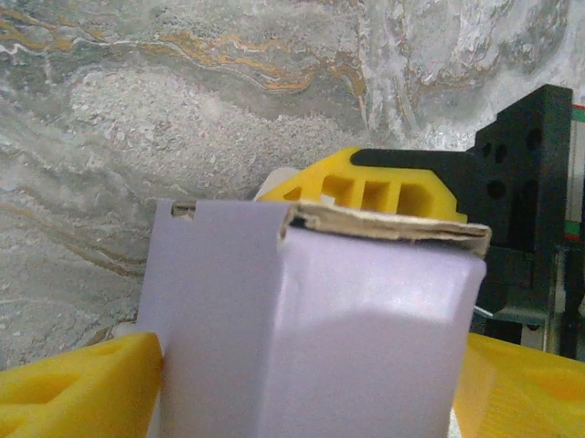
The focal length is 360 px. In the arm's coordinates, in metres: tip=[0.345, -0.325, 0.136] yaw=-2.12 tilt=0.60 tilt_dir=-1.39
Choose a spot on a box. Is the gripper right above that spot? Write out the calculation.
Box: at (311, 319)
Going straight down, the gripper lands at: (302, 354)
Offset right in the image: about -0.014 m (measured parallel to the ground, though from here the point appears right of the landing spot)
Offset up in the image: about 0.022 m
Image right, in the arm's axes = (cos(yaw), sin(yaw)) = (cos(-2.12), sin(-2.12)) = (-0.522, -0.853)
Image up, in the arm's axes = (-sin(yaw), cos(yaw)) = (0.853, -0.522)
Move = offset right * image right + offset up * image up = -0.014 * (-0.522, -0.853) + 0.022 * (0.853, -0.522) = (0.026, 0.000) m
Goal = tip + move = (0.345, -0.325) + (0.026, 0.000) = (0.371, -0.325) m
Length of the move = sqrt(0.026^2 + 0.000^2) = 0.026 m
Lined up (within 0.02 m)? 0.026 >= 0.02, so no
